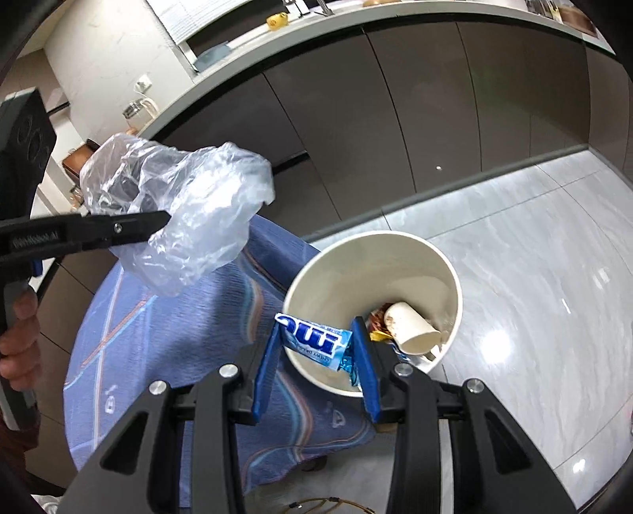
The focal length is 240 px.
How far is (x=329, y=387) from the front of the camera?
7.83 inches

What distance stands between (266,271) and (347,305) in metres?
0.14

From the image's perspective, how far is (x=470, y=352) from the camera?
1.769 feet

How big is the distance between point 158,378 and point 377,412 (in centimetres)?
18.9

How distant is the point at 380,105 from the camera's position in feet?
2.12

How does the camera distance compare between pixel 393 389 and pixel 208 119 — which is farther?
pixel 208 119

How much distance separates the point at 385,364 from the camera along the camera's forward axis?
8.4 cm

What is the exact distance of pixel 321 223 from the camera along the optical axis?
100.4 cm

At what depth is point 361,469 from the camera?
0.46 meters

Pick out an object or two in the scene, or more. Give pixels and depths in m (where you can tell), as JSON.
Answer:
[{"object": "white round bin", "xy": [455, 277], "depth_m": 0.209}, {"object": "blue candy wrapper", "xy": [317, 342], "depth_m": 0.113}, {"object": "white paper cup", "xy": [412, 328], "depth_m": 0.326}, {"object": "grey tiled floor", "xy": [534, 277]}, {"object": "blue patterned cloth", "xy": [158, 356], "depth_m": 0.176}]

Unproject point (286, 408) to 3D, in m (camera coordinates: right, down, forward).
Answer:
(-0.029, 0.140, 0.204)

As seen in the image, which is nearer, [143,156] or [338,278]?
[143,156]

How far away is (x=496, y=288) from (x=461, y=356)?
0.24m

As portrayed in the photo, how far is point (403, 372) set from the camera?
7.5 centimetres

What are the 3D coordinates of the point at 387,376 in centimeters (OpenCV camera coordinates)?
(2.5, 4.0, 7.7)

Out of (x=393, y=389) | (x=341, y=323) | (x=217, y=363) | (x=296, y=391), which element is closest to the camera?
(x=393, y=389)

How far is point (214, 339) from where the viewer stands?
0.595 ft

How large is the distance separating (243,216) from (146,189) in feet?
0.22
